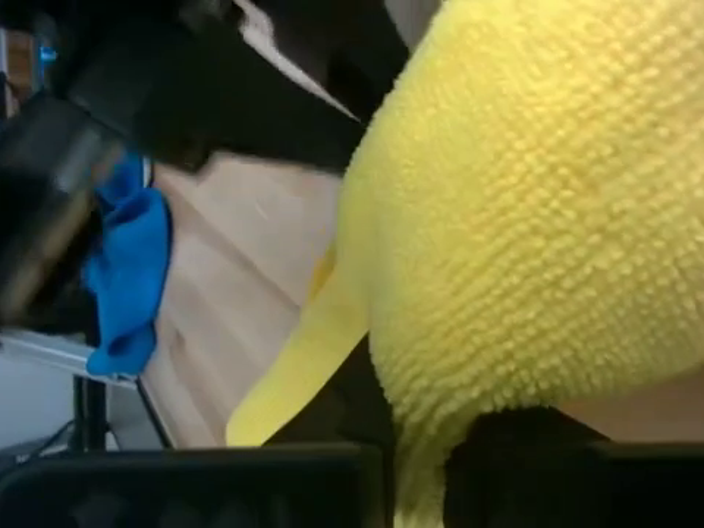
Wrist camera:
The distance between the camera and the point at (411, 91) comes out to 78 mm.
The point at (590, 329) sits 63 mm from the camera.
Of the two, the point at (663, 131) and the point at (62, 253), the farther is the point at (62, 253).
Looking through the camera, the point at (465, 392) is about 71 mm away.
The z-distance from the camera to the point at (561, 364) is 64 mm.
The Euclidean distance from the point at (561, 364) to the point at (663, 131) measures 35 mm.
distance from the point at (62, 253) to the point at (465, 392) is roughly 104 mm
